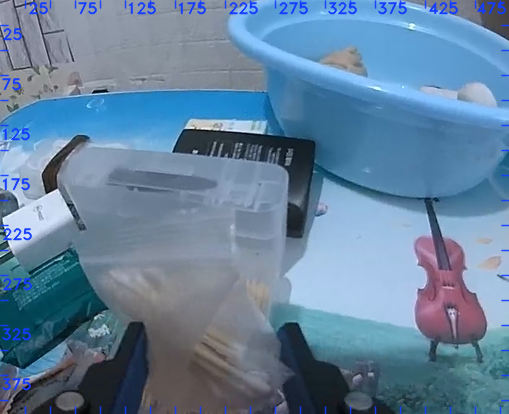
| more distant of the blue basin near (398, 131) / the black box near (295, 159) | the black box |
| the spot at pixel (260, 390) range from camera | 11.1 cm |
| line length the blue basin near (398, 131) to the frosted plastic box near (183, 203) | 11.8 cm |
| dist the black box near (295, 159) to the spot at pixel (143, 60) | 72.2 cm |
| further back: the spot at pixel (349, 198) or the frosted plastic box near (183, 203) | the spot at pixel (349, 198) |
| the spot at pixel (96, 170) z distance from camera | 17.4 cm |
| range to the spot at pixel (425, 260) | 20.2 cm |
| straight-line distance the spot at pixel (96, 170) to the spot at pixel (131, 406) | 12.7 cm |
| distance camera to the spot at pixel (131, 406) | 8.1 cm |
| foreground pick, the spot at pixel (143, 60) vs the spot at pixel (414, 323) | the spot at pixel (414, 323) |
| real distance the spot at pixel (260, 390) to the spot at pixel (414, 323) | 10.2 cm |
